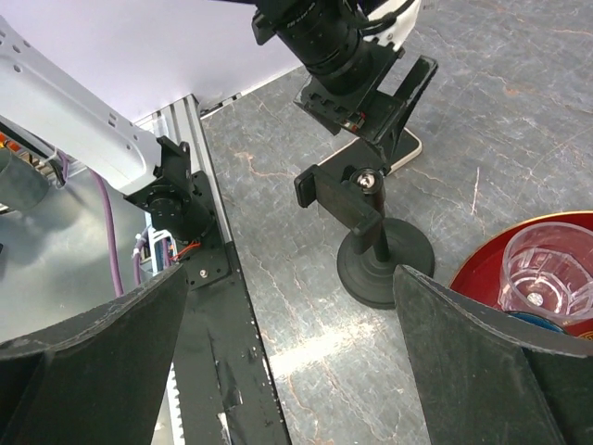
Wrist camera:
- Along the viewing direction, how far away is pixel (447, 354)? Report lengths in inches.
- Around 3.9 inches
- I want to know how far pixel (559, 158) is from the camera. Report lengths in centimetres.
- Around 42.9 centimetres
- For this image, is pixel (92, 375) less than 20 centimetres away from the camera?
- Yes
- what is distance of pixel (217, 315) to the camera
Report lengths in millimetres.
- Around 463 millimetres
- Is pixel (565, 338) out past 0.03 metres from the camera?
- Yes
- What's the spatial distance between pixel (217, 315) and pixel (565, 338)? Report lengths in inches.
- Around 16.9 inches
